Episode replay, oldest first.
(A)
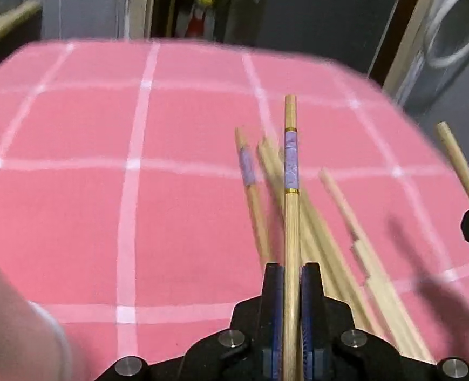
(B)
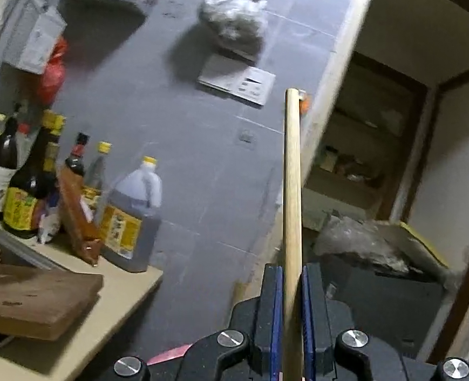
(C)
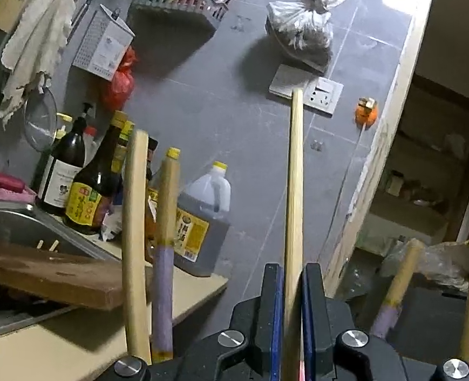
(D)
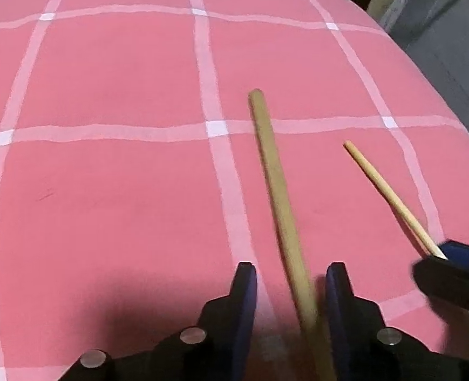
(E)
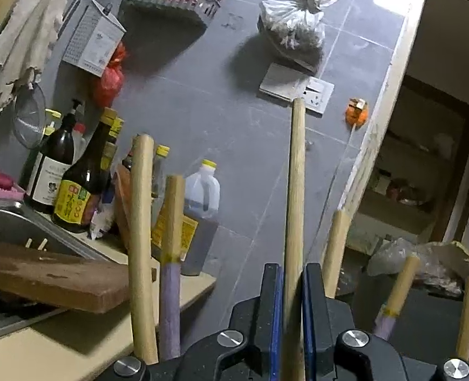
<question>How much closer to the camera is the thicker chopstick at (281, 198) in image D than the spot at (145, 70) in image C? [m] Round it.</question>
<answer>0.75</answer>
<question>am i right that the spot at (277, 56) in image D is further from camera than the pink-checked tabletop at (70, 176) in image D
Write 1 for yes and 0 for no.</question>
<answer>1</answer>
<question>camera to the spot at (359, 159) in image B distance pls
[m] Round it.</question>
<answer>2.08</answer>
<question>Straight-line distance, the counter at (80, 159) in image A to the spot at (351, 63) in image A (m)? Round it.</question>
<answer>1.19</answer>
